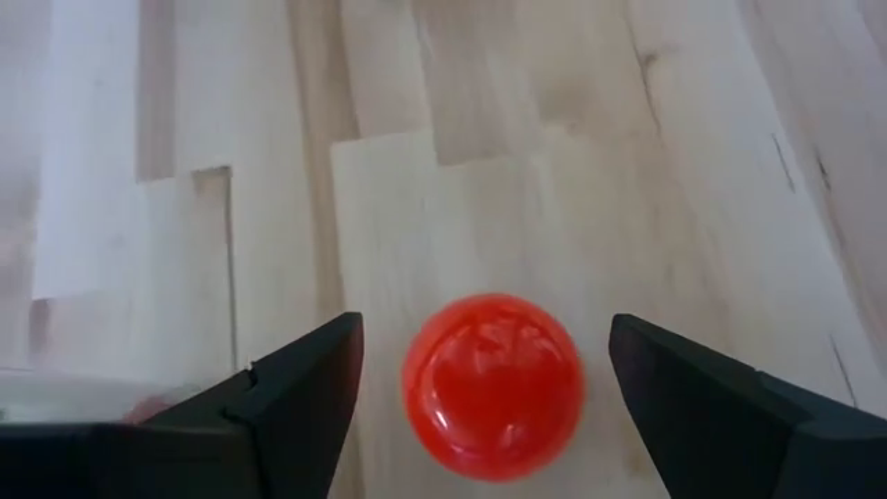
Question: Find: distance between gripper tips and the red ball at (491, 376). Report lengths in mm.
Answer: 20 millimetres.

